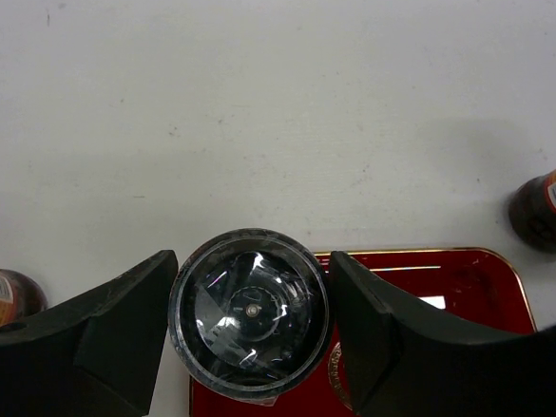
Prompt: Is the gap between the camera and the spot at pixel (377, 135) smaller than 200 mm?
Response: No

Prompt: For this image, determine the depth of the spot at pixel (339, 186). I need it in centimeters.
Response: 32.0 cm

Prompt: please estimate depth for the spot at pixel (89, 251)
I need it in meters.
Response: 0.276 m

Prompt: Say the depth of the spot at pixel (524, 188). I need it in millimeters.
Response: 313 mm

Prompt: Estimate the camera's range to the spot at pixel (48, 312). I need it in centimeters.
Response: 8.4 cm

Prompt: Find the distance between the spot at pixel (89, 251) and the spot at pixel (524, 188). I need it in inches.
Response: 13.9 in

